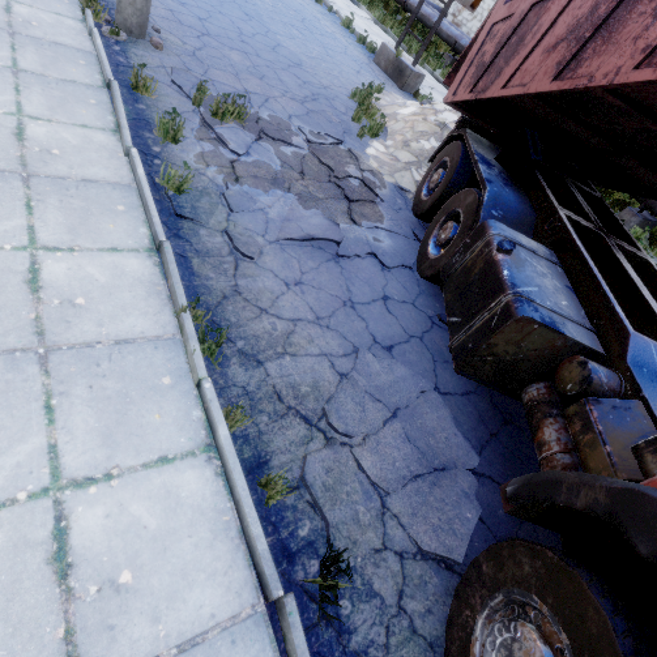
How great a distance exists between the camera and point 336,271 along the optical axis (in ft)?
16.5

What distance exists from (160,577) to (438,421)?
275 cm

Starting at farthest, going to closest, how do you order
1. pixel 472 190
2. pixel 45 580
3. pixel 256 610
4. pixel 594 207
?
pixel 594 207 > pixel 472 190 > pixel 256 610 > pixel 45 580

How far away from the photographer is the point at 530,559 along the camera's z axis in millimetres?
2582

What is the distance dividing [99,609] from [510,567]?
234cm

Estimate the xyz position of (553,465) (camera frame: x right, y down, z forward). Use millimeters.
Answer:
(1557, 944, 3082)

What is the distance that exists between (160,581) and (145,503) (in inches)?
17.3

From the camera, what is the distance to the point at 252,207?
5.04 metres

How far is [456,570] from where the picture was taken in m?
3.38

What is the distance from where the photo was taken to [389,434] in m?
3.87

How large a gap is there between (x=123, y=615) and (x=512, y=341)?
10.3 feet

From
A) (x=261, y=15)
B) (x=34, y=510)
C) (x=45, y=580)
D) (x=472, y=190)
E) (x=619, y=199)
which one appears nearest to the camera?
(x=45, y=580)

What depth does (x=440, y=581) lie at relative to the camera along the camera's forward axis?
3.26 m

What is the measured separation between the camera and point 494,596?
8.89 feet

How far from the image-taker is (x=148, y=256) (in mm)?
3798

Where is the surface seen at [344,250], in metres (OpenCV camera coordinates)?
(0.19, -1.02, 5.31)

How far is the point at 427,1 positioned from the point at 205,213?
23.2m

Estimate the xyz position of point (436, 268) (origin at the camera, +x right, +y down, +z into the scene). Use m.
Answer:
(1.33, -0.76, 5.23)

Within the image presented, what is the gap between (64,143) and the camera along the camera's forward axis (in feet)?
13.7

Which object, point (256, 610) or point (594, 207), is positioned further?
point (594, 207)

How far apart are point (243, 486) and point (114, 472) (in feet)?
2.70

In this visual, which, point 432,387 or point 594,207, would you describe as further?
point 594,207

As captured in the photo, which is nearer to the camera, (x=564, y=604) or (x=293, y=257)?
(x=564, y=604)
